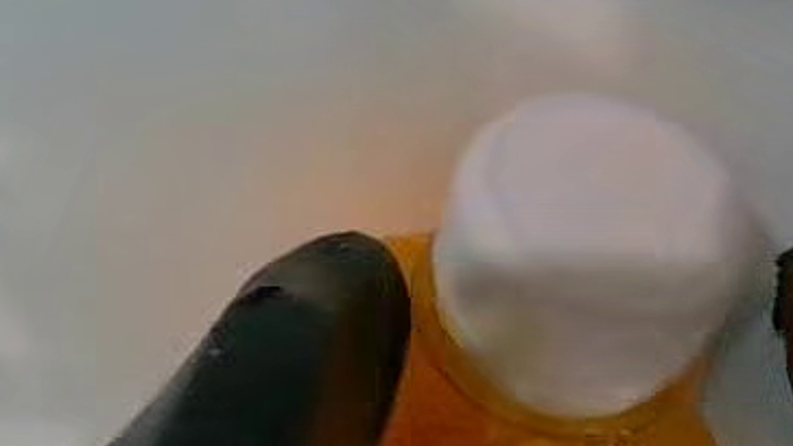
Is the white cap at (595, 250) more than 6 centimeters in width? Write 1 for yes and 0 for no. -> 0
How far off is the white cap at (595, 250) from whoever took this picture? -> Somewhere near 9.2 centimeters.
